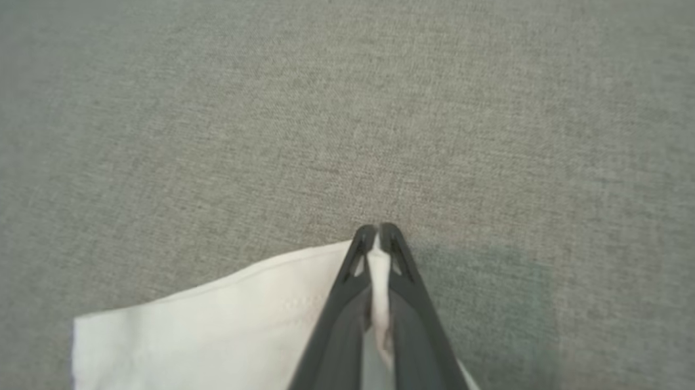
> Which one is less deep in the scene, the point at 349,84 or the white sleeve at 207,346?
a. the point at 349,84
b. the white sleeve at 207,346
b.
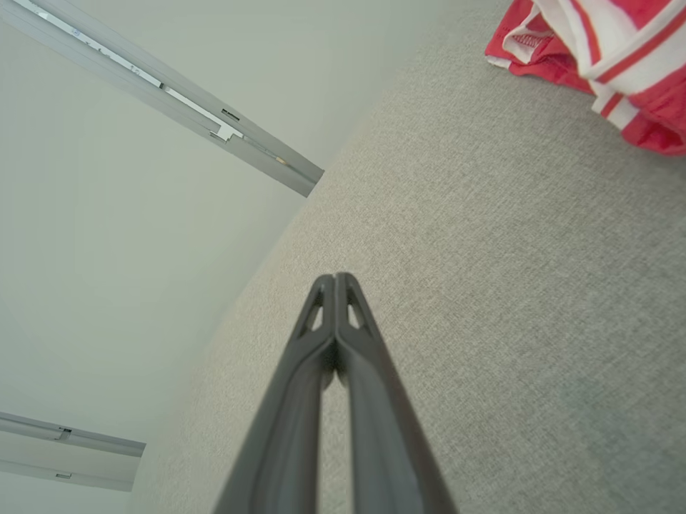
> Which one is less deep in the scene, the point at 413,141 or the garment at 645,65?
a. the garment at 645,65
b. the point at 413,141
a.
